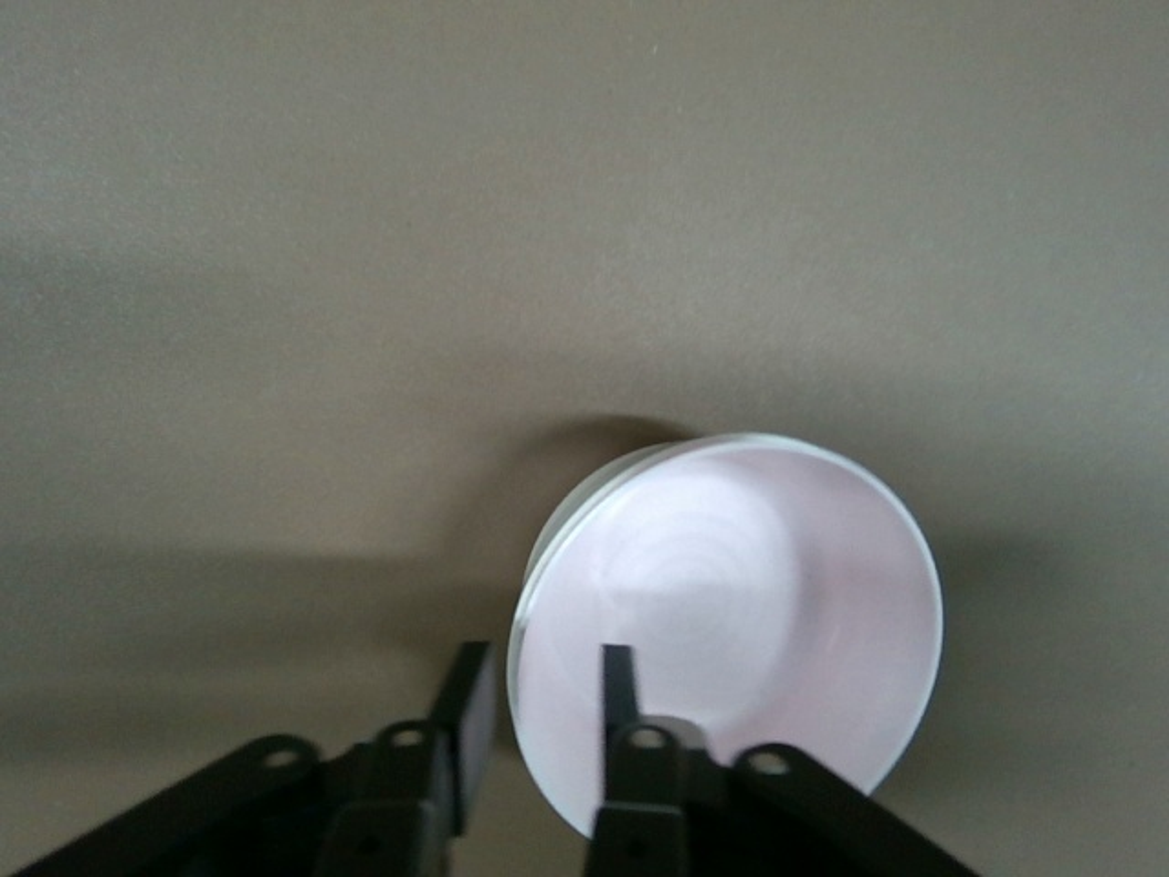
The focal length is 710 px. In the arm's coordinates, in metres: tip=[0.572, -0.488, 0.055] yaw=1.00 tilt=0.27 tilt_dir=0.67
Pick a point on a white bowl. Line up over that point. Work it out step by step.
White bowl: pixel (764, 576)
Spot straight below the gripper: (536, 687)
Gap right in the image ≈ 0.073 m
Gap up in the image ≈ 0.015 m
Image right, in the arm's axes = (cos(yaw), sin(yaw)) = (cos(1.00), sin(1.00)) = (0.540, 0.841)
Image up, in the arm's axes = (-sin(yaw), cos(yaw)) = (-0.841, 0.540)
Move = gap right × image right + gap up × image up = 0.073 × (0.540, 0.841) + 0.015 × (-0.841, 0.540) = (0.027, 0.069) m
Goal = tip + move = (0.572, -0.488) + (0.027, 0.069) = (0.599, -0.419) m
Distance to move = √(0.027² + 0.069²) = 0.074 m
Lined up before the move (within 0.02 m)? 0.074 ≥ 0.02, so no
